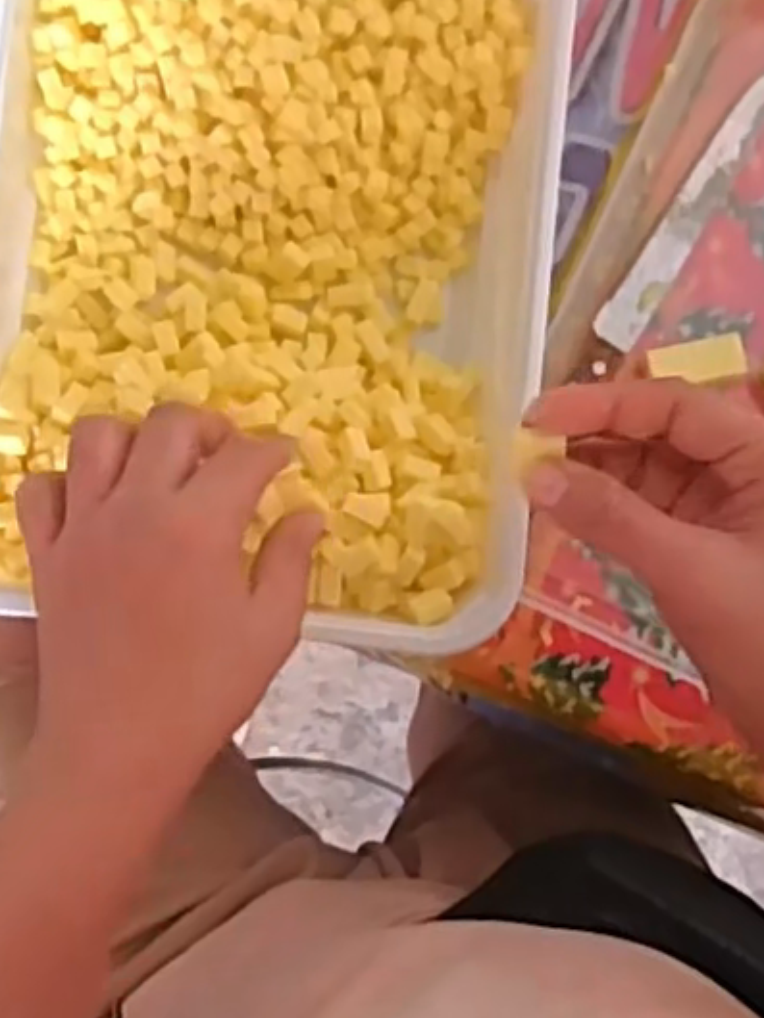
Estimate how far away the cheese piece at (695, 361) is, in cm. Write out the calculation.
Endpoints: (643, 371), (746, 353)
Actual span ≈ 4.6 cm
Span in pixels = √((746 - 643)² + (371 - 353)²) = 105 px
Focal length ≈ 1160 px
Depth = focal length · actual span / span in pixels = 1160 · 4.6 / 105 = 50.8 cm
